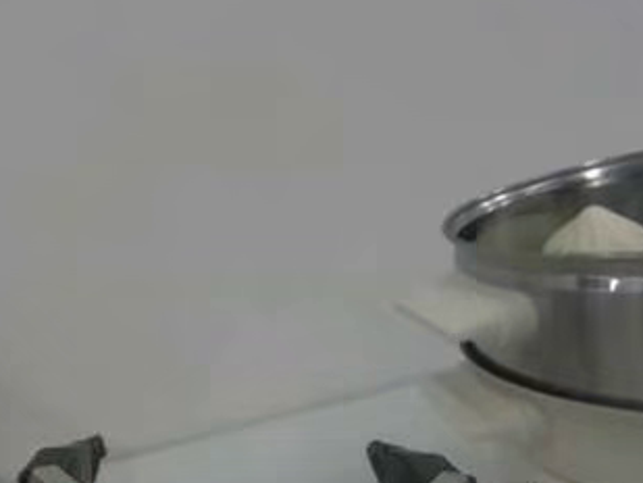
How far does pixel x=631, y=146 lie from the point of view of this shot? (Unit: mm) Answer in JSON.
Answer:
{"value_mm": 749}
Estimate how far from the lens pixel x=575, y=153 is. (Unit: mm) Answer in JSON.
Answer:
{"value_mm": 741}
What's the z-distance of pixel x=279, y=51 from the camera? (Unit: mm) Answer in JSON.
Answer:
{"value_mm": 674}
